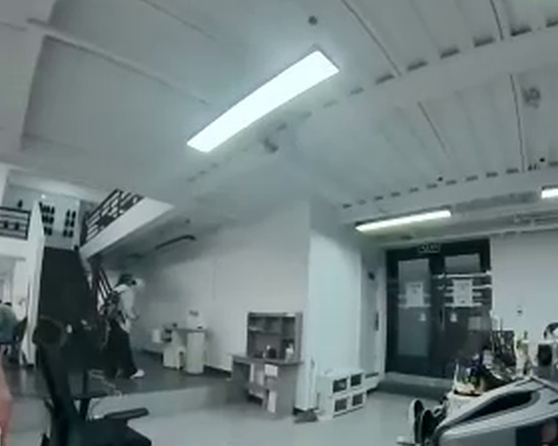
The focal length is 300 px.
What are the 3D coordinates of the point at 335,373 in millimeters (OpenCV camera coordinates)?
(797, 1910, 3611)

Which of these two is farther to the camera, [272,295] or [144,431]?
[272,295]

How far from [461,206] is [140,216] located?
15.473ft

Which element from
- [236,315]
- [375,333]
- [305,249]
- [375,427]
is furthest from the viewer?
[375,333]

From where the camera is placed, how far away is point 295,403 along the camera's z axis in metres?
3.373

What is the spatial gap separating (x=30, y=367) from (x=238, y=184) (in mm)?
4144

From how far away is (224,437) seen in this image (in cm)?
247.1

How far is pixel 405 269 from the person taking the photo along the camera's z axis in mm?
5578

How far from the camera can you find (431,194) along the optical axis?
3830 mm

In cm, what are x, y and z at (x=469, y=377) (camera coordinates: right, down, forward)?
(136.0, 97.3, 178.2)

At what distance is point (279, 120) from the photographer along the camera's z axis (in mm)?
2704

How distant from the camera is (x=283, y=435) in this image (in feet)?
8.674

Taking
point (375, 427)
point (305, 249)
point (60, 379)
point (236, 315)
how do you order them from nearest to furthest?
point (60, 379) < point (375, 427) < point (305, 249) < point (236, 315)

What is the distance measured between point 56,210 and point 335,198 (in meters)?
7.422

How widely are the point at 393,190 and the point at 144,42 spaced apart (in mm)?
3205

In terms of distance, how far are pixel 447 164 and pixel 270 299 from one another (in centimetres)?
270.8

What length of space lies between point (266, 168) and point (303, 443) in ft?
9.708

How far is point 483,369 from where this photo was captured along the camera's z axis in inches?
68.24

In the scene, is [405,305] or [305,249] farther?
[405,305]

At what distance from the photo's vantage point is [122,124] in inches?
101.38

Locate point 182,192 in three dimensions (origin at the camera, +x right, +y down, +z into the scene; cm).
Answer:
(-116.9, -41.1, 365.6)

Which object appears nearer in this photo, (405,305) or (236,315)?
(236,315)

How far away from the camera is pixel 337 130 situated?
261.5 centimetres
